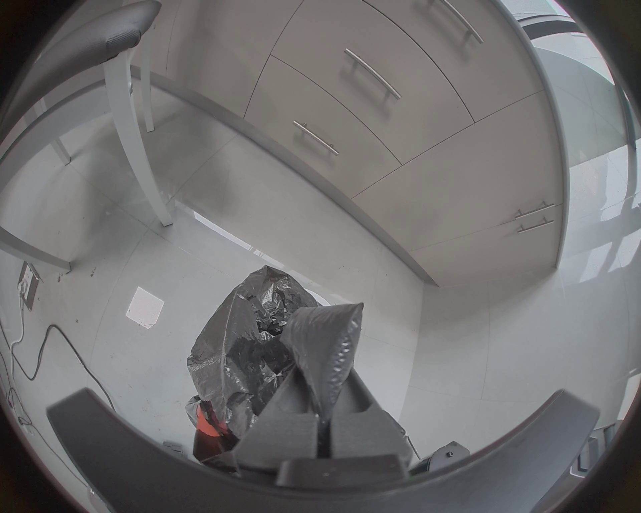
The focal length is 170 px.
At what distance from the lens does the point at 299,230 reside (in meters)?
0.590

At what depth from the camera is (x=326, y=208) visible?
2.254 ft

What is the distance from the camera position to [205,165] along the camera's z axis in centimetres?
44.6

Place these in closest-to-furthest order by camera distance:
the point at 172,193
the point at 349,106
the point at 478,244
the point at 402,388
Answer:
1. the point at 349,106
2. the point at 172,193
3. the point at 478,244
4. the point at 402,388

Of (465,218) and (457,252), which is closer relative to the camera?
(465,218)

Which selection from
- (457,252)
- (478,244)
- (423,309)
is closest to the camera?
(478,244)

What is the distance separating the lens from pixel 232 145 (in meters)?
0.511

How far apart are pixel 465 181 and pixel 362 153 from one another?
12.07 inches

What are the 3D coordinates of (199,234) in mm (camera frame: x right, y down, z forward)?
(-326, -56, 407)

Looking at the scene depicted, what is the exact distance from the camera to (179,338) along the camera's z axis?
1.059ft

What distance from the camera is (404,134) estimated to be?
1.144 ft

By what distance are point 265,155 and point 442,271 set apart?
970 millimetres

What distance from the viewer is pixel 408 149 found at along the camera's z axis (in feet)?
1.233

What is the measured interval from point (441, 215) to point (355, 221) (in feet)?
1.200

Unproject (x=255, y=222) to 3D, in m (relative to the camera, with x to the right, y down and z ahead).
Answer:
(-0.199, -0.103, 0.507)

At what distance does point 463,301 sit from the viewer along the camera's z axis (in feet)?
2.463

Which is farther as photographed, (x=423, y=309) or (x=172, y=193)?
(x=423, y=309)

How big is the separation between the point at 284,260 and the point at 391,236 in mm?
512

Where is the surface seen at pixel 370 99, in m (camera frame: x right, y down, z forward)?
(0.115, -0.360, 0.305)

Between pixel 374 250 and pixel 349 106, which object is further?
pixel 374 250

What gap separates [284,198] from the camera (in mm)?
585

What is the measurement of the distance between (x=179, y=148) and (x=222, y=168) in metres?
0.169

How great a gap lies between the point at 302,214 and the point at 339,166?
8.26 inches
